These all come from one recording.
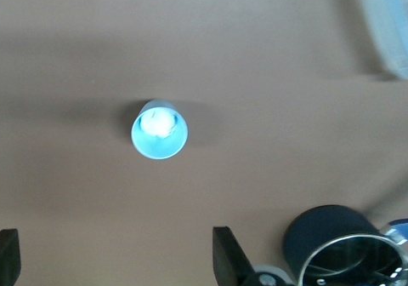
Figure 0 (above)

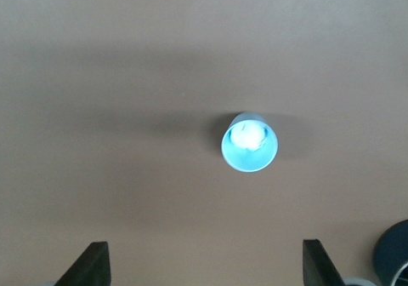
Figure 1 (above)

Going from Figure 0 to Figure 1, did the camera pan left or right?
left
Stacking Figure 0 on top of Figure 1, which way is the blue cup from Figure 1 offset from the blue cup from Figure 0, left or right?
right
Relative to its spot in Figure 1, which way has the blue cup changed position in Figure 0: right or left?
left
